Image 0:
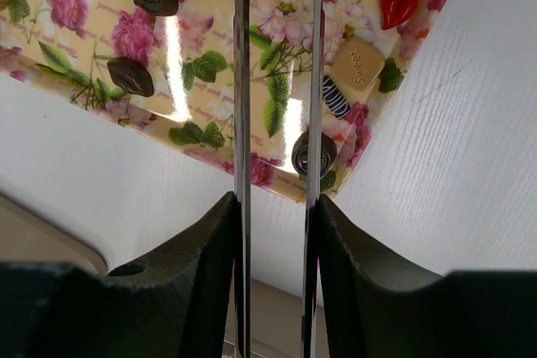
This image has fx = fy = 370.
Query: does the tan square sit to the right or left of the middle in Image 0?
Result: Right.
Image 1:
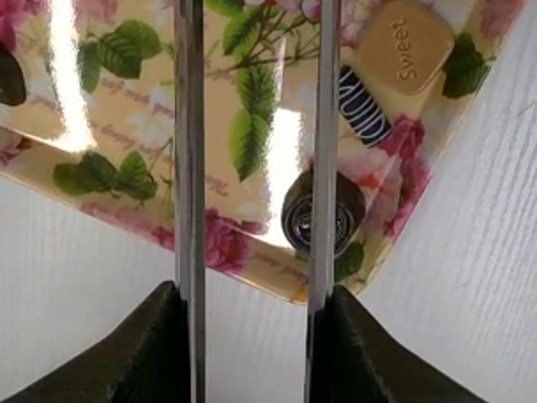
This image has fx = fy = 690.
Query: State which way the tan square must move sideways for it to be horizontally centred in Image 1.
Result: Left.
